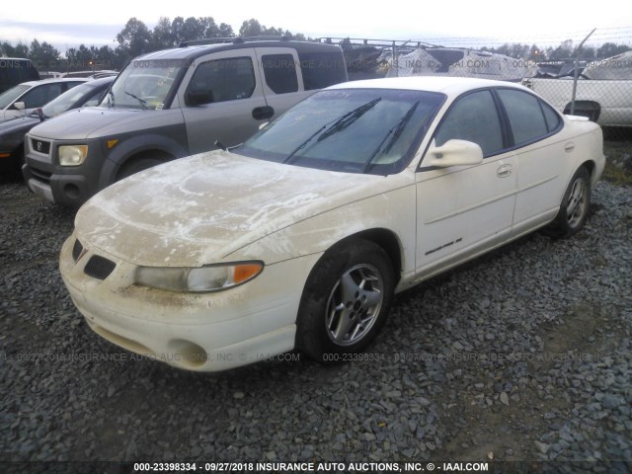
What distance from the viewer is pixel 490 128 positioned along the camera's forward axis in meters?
3.86

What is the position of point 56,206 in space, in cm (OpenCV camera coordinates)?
(-335, -39, 662)

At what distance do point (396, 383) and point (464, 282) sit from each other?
1.48m

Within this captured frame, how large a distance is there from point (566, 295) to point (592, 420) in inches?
57.6

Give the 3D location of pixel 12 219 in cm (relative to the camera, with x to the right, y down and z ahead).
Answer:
(-365, -21, 614)

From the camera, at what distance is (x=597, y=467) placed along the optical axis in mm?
2260

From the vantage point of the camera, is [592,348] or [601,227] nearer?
[592,348]

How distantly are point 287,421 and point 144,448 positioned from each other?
2.27 ft

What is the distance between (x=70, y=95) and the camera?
819 centimetres

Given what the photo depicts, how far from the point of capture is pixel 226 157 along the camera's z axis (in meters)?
3.87

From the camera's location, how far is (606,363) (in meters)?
2.96

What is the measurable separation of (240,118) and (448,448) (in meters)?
4.71

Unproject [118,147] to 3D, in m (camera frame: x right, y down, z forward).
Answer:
(-2.03, -0.92, 5.26)

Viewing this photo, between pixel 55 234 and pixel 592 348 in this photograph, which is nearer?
pixel 592 348

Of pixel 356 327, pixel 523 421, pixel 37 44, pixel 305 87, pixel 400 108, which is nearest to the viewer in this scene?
pixel 523 421

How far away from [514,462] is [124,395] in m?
2.01

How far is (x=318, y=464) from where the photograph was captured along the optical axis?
232 centimetres

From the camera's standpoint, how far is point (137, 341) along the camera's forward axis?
2.59 m

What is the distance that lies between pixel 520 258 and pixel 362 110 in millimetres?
1995

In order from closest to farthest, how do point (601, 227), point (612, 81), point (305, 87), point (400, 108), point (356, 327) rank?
point (356, 327), point (400, 108), point (601, 227), point (305, 87), point (612, 81)

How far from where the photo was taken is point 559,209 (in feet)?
15.1

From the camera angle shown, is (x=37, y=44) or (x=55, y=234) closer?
(x=55, y=234)

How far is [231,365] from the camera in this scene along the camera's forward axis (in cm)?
253
